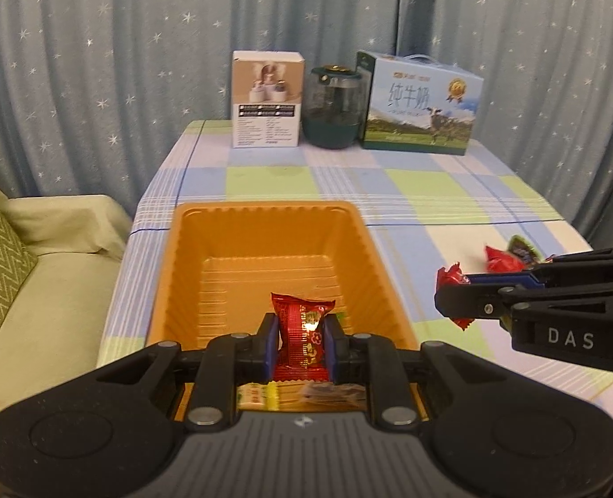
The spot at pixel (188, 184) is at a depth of 513 millimeters.
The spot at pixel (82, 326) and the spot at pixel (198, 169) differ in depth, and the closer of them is the spot at pixel (198, 169).
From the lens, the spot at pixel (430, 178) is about 610 millimeters away.
